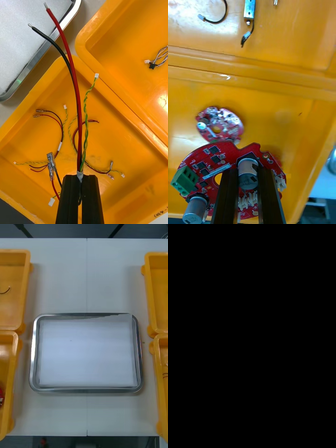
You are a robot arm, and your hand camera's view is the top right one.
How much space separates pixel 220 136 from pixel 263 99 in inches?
4.41

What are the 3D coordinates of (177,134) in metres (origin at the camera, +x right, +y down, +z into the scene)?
(-0.145, 0.053, 0.279)

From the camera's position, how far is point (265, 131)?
0.911ft

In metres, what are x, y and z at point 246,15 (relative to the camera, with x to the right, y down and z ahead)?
(-0.003, -0.129, 0.190)

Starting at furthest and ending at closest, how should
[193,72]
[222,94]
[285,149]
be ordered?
[285,149] → [222,94] → [193,72]

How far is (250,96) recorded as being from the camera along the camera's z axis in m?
0.249

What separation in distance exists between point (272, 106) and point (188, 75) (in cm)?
15.1

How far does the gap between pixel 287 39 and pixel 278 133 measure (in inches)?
6.83

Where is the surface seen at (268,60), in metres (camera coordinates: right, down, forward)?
(0.034, -0.080, 0.227)

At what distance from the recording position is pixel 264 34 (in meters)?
0.212

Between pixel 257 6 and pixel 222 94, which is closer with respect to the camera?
pixel 257 6

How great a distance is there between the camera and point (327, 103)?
219 mm

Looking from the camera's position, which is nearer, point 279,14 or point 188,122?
point 279,14

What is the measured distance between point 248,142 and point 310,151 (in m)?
0.119

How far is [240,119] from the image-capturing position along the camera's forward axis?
0.851ft

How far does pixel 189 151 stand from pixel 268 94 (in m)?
0.210

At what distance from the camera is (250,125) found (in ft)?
0.892

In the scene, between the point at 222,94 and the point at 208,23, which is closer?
the point at 208,23

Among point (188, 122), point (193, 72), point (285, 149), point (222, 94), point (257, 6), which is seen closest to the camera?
point (193, 72)

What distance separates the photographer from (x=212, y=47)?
0.219 metres

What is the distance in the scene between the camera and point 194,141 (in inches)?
11.26

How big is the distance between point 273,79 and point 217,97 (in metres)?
0.115

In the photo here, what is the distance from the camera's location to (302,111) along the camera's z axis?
262mm
